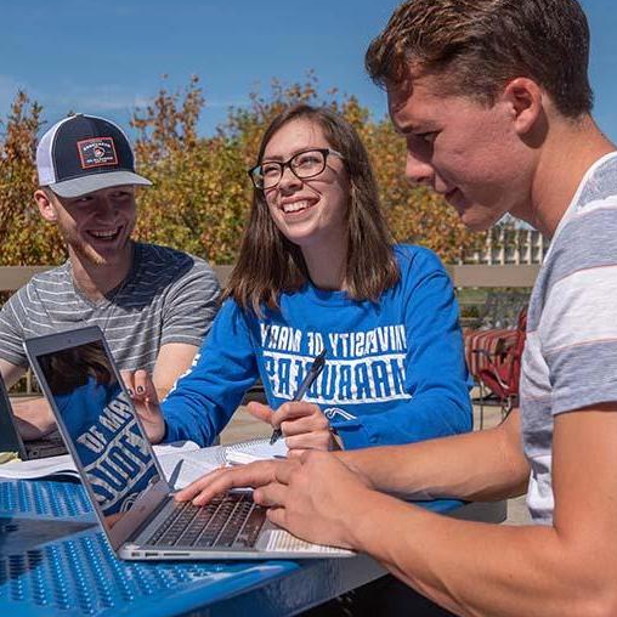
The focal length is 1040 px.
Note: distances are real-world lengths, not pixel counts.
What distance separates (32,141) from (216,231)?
2.47 meters

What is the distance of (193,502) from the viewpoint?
164 cm

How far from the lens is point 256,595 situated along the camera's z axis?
4.21ft

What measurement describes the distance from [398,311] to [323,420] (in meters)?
0.73

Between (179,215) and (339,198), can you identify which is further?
(179,215)

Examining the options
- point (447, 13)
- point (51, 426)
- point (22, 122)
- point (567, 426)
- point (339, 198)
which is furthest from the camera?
point (22, 122)

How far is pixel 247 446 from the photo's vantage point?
82.6 inches

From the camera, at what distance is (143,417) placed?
2214 millimetres

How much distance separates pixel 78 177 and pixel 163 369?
64 centimetres

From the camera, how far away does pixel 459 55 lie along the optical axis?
1.34 m

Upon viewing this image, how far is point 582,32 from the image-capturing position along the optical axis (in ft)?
4.61

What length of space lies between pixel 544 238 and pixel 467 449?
0.46 meters

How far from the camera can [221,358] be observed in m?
2.71

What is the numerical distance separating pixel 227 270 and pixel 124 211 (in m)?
3.52

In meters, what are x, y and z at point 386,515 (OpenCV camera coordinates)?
(0.10, 0.26, 1.30)

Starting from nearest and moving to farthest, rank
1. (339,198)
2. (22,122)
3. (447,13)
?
(447,13)
(339,198)
(22,122)

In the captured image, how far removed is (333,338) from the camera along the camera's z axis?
2600 millimetres

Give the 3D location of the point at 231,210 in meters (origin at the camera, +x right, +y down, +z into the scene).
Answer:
(-0.97, -1.23, 13.10)

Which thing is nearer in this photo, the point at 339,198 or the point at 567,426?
the point at 567,426

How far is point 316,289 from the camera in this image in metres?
2.74

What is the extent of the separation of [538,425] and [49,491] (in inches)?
37.3

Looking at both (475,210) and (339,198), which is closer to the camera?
(475,210)

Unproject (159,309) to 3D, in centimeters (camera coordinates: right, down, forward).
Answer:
(-46, 0, 323)
